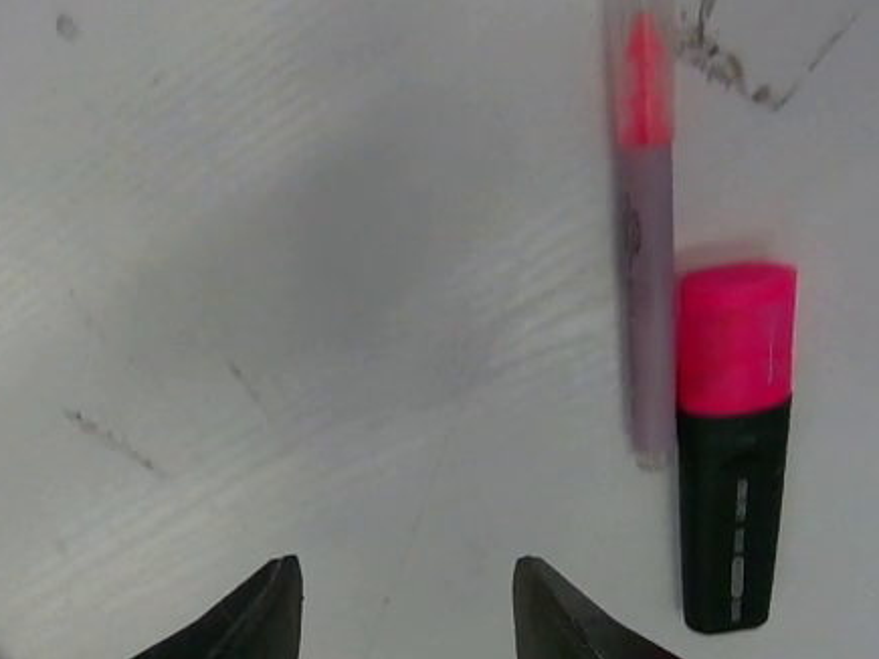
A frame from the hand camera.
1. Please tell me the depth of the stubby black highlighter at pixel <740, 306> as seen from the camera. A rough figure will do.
Around 18 cm.
